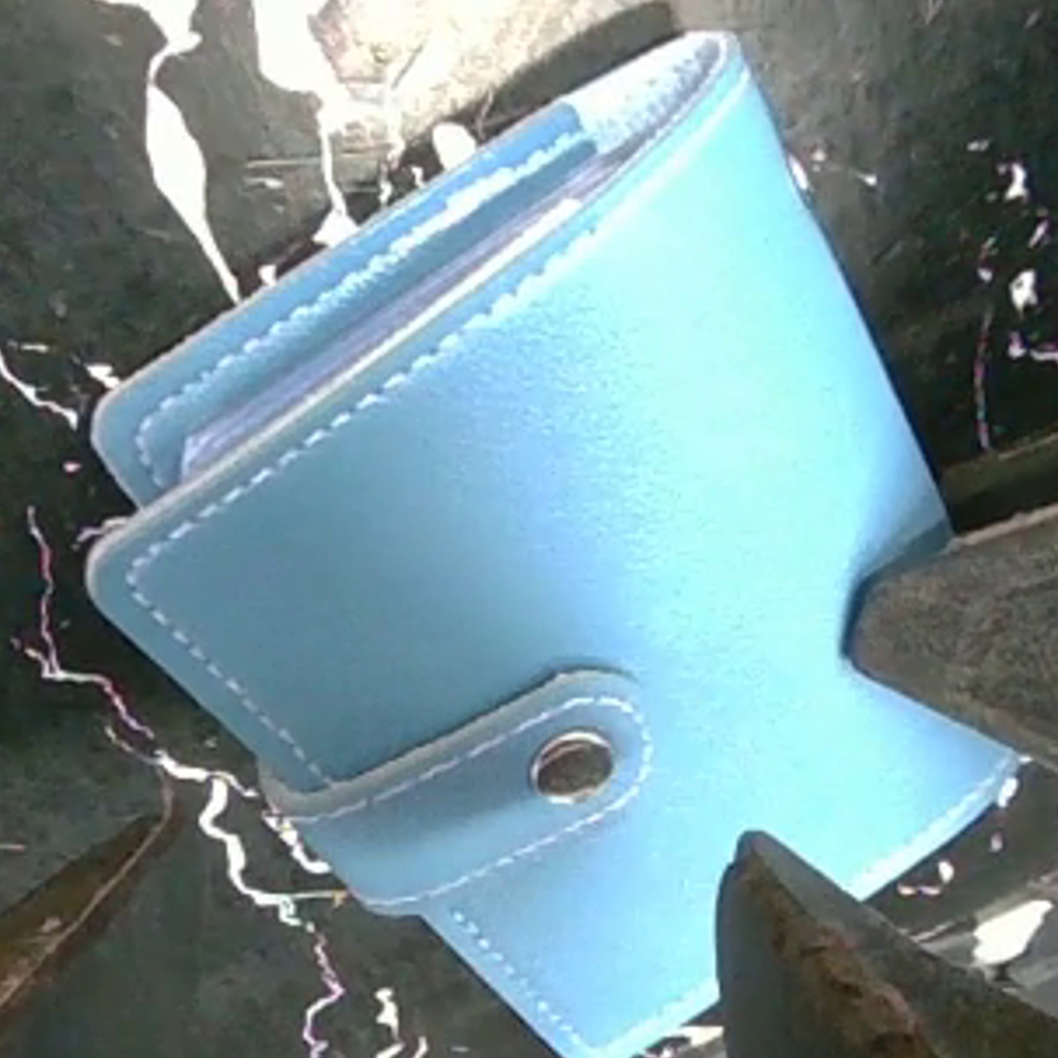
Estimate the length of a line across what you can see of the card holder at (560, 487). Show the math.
Real size ≈ 7.8 cm
Opposite edges: (269, 792), (888, 387)
Apparent size = √((888 - 269)² + (792 - 387)²) = 740 px
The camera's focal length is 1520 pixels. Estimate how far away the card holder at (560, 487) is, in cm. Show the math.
Depth = focal length × real size / apparent size = 1520 × 7.8 / 740 = 16.0 cm
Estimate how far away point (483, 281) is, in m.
0.14
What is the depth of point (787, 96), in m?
0.15
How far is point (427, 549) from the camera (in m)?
0.15
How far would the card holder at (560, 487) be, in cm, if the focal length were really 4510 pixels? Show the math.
Depth = focal length × real size / apparent size = 4510 × 7.8 / 740 = 47.5 cm
